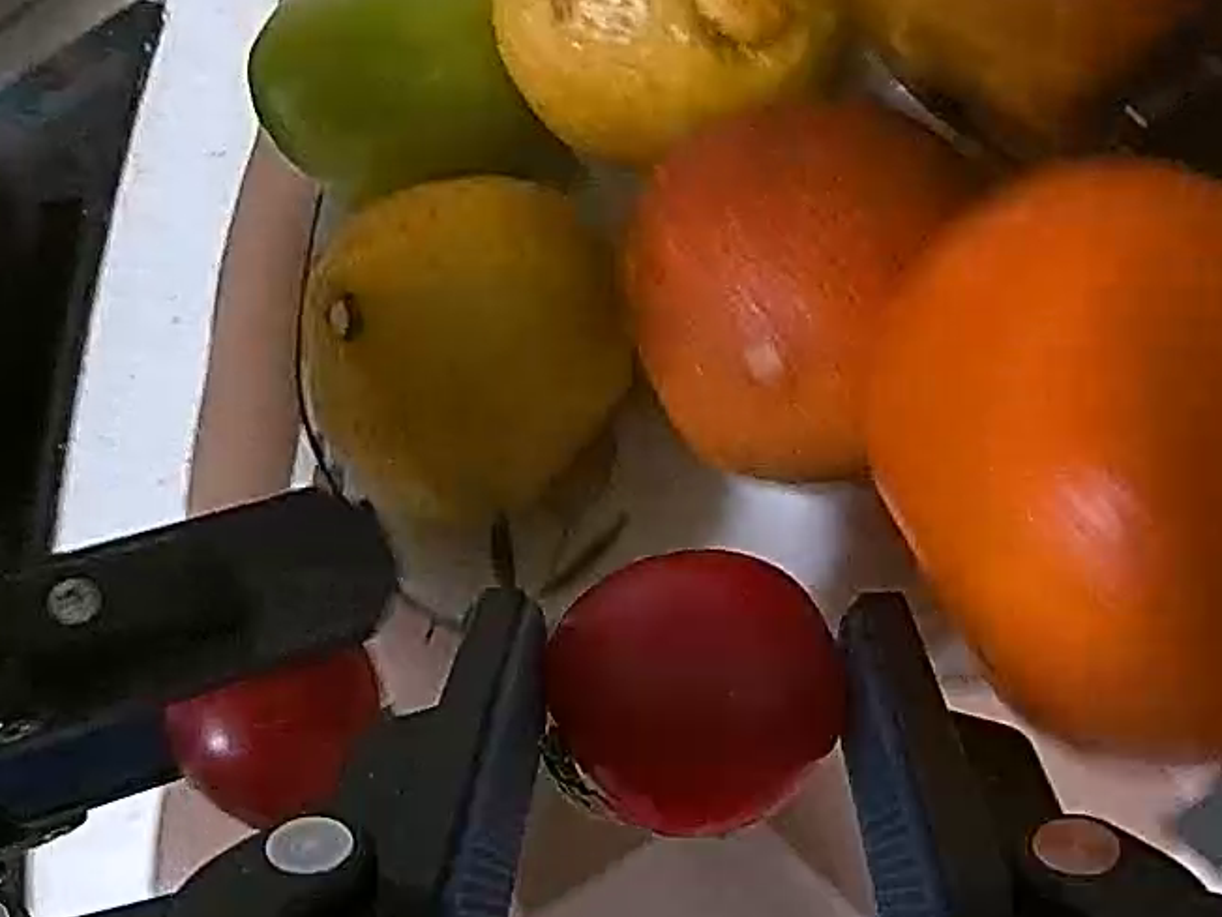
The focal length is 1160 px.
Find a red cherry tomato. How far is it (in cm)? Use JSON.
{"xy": [690, 683], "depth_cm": 11.0}
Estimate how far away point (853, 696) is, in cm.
11.1
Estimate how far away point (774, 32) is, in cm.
16.4
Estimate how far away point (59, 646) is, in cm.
10.1
